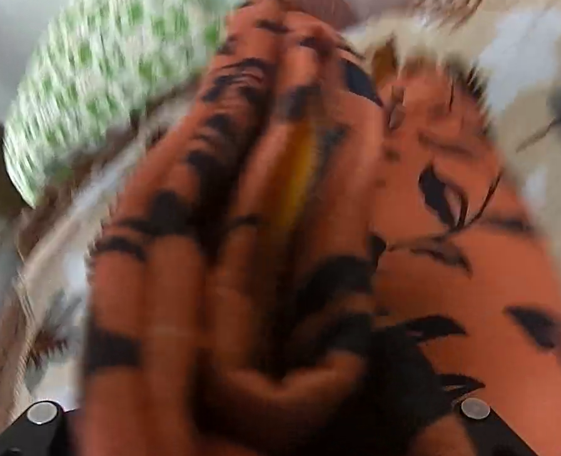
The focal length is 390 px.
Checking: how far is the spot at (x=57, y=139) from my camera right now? It's roughly 47.1 cm from the lens.
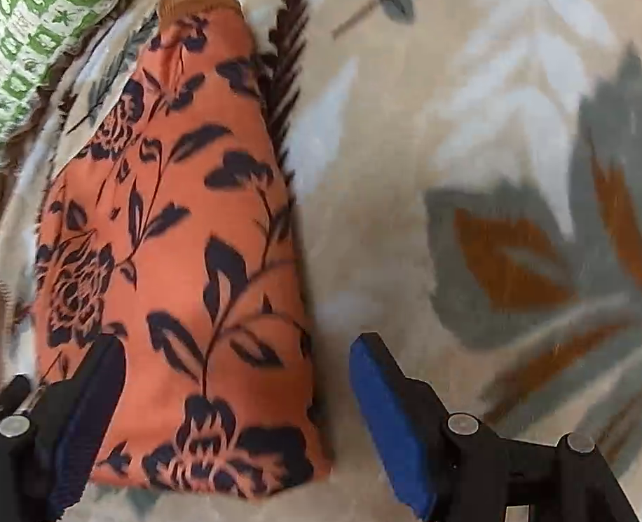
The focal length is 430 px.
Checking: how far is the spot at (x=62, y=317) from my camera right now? It's roughly 23.8 cm from the lens.
